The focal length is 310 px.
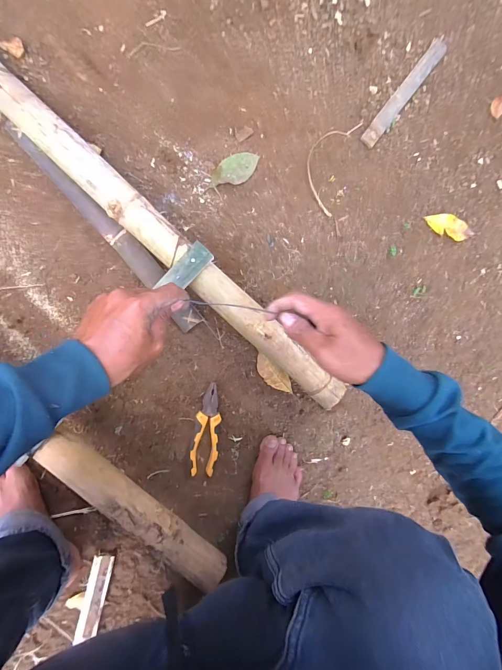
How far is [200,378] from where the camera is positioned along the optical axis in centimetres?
53.5

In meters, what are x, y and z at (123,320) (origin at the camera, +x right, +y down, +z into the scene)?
(-0.116, -0.014, 0.286)

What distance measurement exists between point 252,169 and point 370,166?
21.3 centimetres

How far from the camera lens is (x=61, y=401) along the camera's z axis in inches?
9.83

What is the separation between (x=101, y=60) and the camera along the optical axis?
0.484 meters

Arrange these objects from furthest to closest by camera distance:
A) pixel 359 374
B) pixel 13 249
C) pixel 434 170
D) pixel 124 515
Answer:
pixel 434 170, pixel 13 249, pixel 124 515, pixel 359 374

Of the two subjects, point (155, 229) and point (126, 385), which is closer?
point (155, 229)

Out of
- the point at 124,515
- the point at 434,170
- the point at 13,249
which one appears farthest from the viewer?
the point at 434,170

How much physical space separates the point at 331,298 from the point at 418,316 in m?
0.177

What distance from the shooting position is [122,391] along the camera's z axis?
1.734ft

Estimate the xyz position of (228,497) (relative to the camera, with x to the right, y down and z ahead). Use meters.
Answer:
(-0.040, 0.286, 0.554)

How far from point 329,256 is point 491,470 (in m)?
0.396

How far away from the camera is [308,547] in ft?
0.847

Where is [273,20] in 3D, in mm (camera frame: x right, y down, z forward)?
(37, -504, 504)

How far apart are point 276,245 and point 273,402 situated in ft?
0.916

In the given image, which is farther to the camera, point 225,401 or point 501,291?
point 501,291

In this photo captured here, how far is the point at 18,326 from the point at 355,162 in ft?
2.071

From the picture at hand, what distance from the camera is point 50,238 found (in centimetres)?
49.5

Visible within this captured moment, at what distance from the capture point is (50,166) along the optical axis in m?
0.480

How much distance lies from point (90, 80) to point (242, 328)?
0.451 meters

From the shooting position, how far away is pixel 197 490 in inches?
21.43

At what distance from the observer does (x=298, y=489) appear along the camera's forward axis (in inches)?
22.06

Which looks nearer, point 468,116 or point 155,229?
point 155,229
